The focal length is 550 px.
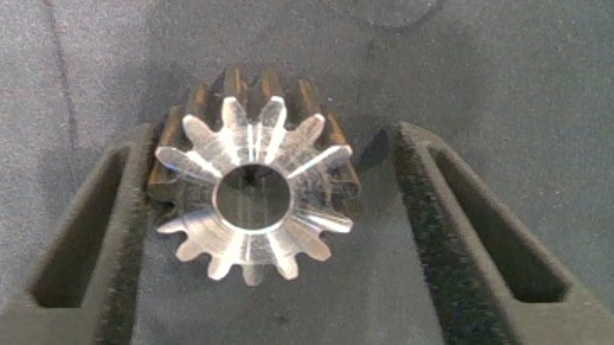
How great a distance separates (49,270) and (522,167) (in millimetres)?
112

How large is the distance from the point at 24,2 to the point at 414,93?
0.090 m

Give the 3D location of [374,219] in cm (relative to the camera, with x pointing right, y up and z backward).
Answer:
(1.6, -1.2, -14.3)

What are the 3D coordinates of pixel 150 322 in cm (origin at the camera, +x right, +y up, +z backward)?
(-4.4, -4.2, -15.0)

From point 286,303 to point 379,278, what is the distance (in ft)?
0.085

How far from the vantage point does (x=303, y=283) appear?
0.150m

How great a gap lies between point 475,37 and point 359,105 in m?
0.029

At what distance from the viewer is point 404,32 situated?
124 millimetres

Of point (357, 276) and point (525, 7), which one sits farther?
point (357, 276)

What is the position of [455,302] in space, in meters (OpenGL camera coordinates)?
(0.023, -0.021, -0.094)

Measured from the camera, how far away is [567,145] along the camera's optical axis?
0.141 m

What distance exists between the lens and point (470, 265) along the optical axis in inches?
3.49

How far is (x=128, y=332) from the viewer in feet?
0.279

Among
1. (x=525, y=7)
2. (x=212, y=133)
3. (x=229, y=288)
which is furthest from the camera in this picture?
(x=229, y=288)

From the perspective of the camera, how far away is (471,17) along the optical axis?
0.409ft

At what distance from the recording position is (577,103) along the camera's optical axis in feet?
0.447

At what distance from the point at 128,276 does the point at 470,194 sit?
62 mm

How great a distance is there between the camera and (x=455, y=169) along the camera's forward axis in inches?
4.26

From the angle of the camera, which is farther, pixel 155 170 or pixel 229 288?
pixel 229 288

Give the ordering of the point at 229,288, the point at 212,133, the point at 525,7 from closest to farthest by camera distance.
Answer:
1. the point at 212,133
2. the point at 525,7
3. the point at 229,288

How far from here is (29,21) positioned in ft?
0.367

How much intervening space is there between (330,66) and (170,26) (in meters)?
0.037

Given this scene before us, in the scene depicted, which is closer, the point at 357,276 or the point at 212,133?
the point at 212,133
